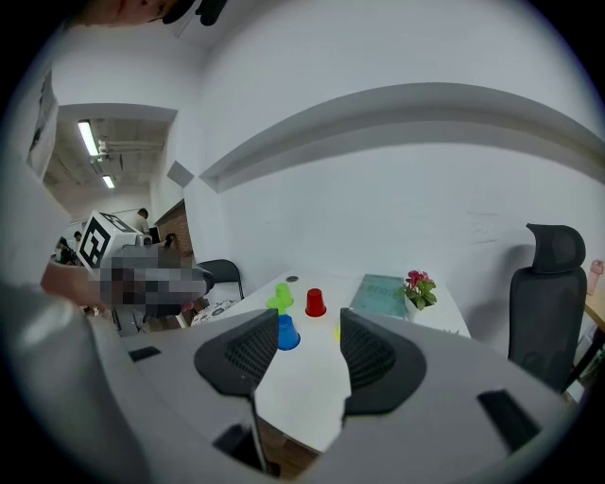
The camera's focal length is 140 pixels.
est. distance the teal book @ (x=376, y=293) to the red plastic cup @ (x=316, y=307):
221 mm.
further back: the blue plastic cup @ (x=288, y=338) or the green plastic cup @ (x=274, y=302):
The green plastic cup.
